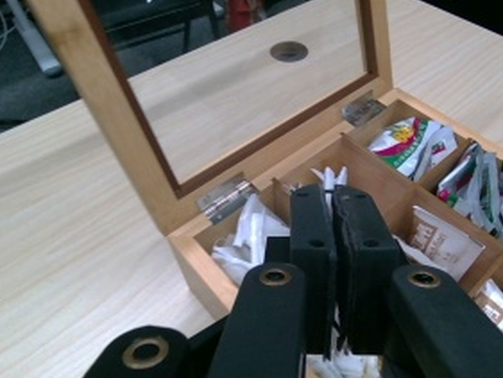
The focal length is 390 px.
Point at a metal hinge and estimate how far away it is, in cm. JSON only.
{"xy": [222, 201], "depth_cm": 25.9}
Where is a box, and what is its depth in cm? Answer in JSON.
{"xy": [199, 156], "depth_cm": 24.7}
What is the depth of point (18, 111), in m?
1.413
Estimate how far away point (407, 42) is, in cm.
52.1
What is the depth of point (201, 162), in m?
0.249
